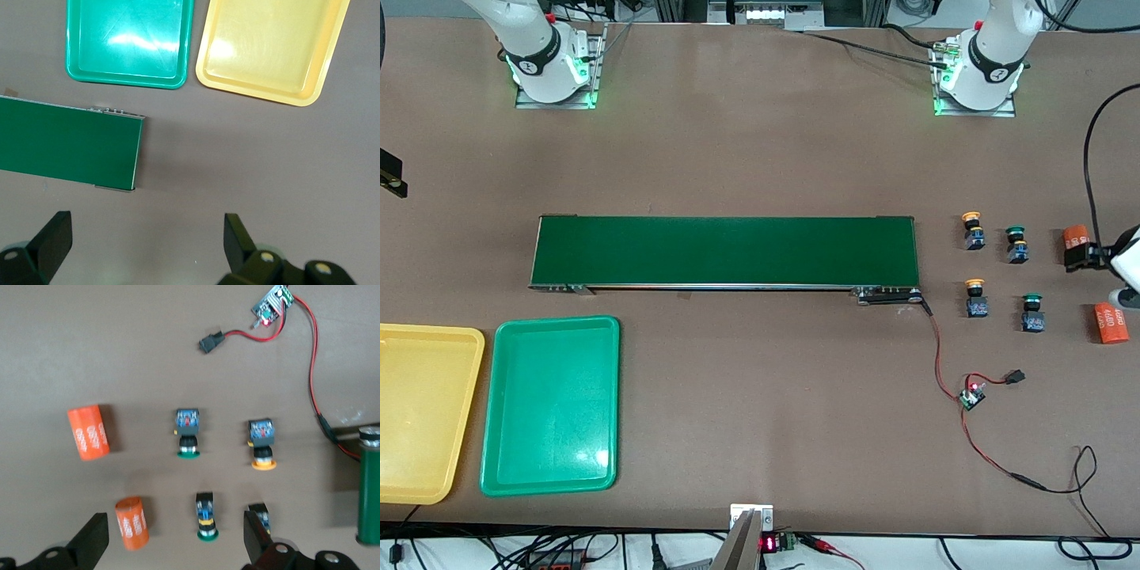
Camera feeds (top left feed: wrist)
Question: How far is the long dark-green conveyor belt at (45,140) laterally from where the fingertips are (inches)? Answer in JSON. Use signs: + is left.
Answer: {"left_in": 9.0}

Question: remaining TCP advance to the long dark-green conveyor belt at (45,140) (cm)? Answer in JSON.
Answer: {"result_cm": 35.6}

